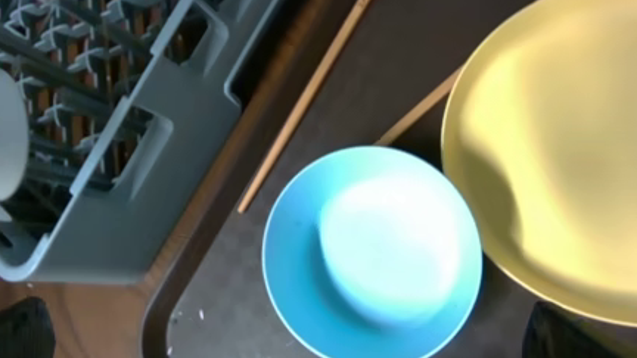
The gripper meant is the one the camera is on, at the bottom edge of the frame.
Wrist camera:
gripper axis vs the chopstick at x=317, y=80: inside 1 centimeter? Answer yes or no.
no
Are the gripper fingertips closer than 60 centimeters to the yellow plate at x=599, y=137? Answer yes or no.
yes
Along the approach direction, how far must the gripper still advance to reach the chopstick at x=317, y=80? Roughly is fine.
around 26 centimeters
